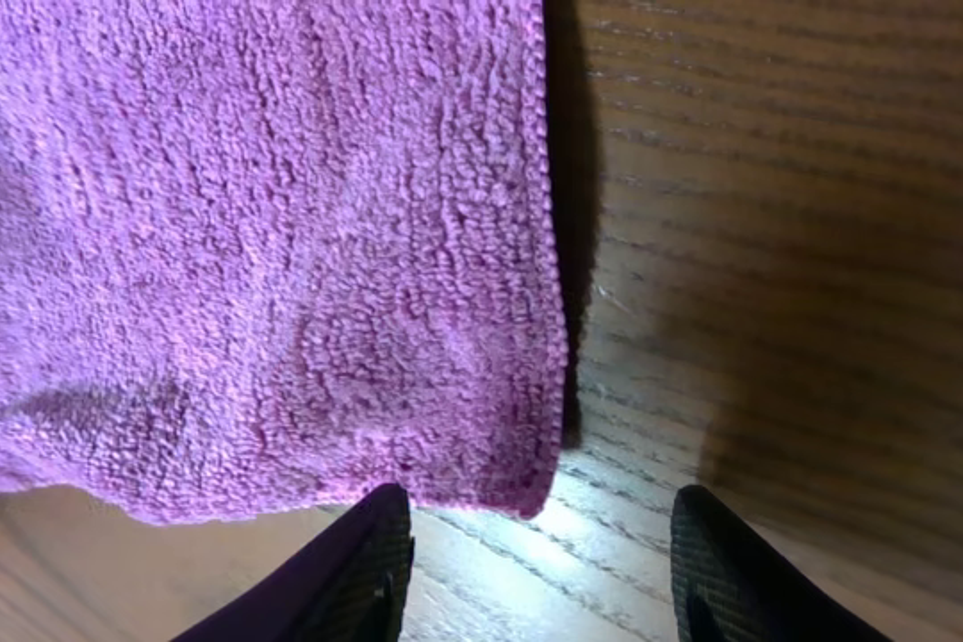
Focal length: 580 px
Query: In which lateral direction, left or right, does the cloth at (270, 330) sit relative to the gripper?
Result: left
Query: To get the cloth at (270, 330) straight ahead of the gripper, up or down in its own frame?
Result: up
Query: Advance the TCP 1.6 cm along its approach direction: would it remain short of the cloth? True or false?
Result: true
